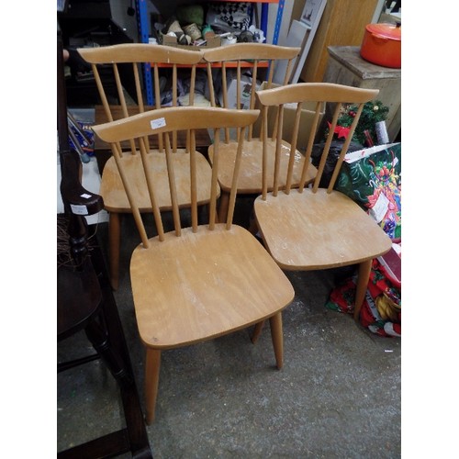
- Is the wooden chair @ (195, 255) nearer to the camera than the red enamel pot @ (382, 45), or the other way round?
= wooden chair
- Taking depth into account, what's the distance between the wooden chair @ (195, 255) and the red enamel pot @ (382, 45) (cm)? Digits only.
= 121
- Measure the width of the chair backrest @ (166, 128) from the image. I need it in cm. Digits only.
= 37
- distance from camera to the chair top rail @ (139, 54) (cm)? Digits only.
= 140
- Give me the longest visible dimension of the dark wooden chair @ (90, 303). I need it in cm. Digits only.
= 102
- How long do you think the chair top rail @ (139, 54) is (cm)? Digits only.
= 39
